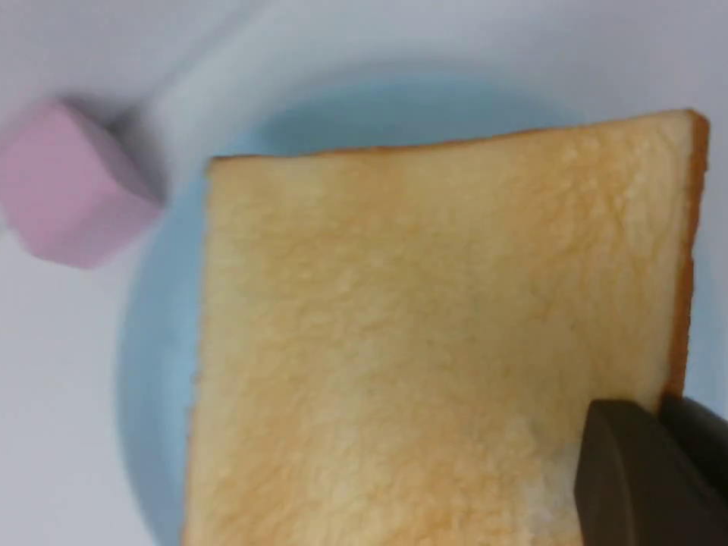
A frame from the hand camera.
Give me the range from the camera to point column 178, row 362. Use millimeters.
around 224 mm
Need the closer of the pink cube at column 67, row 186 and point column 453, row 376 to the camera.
point column 453, row 376
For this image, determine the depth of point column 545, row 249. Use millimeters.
around 115 mm
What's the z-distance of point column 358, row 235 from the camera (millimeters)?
around 125 mm
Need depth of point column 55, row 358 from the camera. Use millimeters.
around 233 mm
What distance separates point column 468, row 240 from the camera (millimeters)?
around 120 mm
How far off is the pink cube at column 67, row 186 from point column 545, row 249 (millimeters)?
around 146 mm
